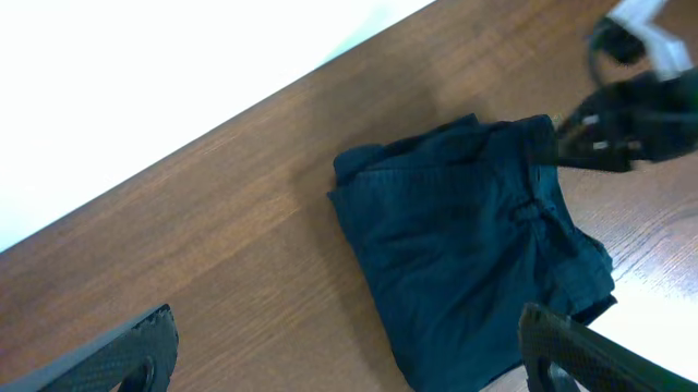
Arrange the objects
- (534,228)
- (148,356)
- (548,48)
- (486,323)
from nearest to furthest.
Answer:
(148,356), (486,323), (534,228), (548,48)

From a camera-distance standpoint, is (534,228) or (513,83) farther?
(513,83)

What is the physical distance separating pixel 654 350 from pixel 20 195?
67.1 cm

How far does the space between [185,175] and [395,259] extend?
26.5 cm

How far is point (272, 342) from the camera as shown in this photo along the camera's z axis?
1.219ft

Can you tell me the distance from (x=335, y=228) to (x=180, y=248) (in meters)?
0.176

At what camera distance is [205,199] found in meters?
0.413

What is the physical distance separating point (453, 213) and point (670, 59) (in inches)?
8.76

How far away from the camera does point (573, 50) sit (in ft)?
1.580

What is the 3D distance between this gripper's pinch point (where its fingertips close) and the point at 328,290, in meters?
0.301

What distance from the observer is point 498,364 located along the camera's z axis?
0.361 metres

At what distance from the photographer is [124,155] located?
15.16 inches

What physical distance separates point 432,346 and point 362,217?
153mm

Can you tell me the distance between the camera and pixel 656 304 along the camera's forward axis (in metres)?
0.388

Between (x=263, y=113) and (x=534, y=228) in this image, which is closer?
(x=534, y=228)

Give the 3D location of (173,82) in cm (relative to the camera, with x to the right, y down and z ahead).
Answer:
(-17.2, -11.2, 34.4)

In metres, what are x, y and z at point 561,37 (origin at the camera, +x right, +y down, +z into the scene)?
(0.293, -0.222, 0.487)

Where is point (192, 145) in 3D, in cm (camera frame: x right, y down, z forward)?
(-19.3, -6.3, 43.2)

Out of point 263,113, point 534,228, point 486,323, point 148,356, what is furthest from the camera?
point 263,113

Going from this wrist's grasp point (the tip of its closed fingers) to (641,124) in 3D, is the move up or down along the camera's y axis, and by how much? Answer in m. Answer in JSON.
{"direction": "up", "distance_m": 0.085}

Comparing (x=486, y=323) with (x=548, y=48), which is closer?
(x=486, y=323)

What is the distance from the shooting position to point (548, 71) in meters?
0.471

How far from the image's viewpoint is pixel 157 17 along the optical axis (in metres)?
0.281

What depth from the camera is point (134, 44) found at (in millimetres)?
287

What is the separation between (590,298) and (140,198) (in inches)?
20.40

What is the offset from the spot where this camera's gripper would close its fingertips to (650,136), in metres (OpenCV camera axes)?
(0.212, -0.076, 0.151)

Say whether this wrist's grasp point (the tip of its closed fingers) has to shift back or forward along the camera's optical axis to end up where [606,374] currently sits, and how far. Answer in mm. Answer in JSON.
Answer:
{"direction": "back", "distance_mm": 32}
